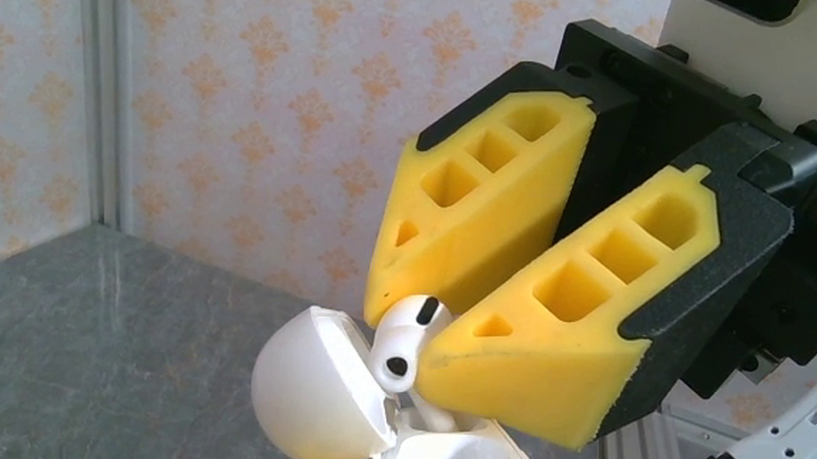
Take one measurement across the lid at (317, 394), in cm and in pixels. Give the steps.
Real size ≈ 1.5 cm
Opposite edges: (260, 424), (366, 369)
Apparent size = sqrt((366 - 260)^2 + (424 - 369)^2) = 119 px
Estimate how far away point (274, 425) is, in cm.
6.7
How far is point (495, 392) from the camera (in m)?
0.101
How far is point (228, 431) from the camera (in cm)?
50.3
